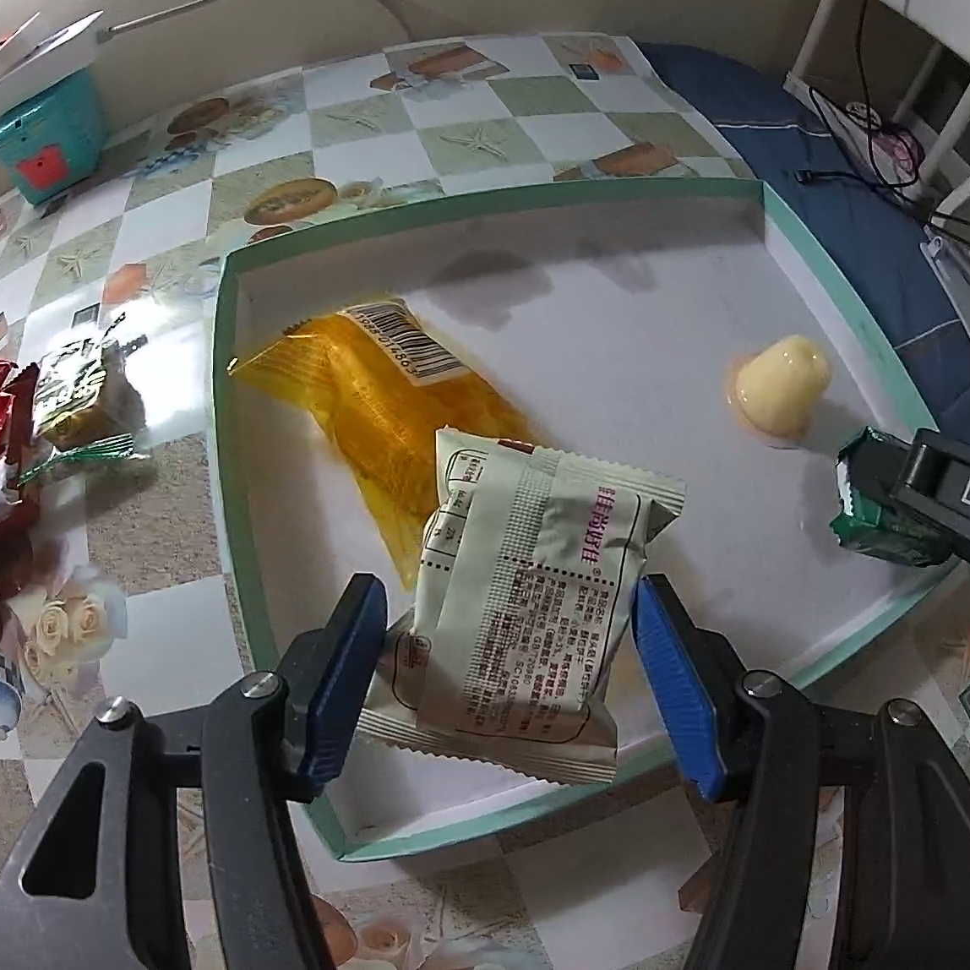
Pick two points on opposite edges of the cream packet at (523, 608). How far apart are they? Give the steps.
Real size ≈ 4.8 cm
Edges: (417, 581), (623, 634)
Apparent size = √((623 − 417)² + (634 − 581)²) = 213 px
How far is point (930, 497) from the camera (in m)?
0.087
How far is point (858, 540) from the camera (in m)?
0.151
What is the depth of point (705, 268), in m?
0.244
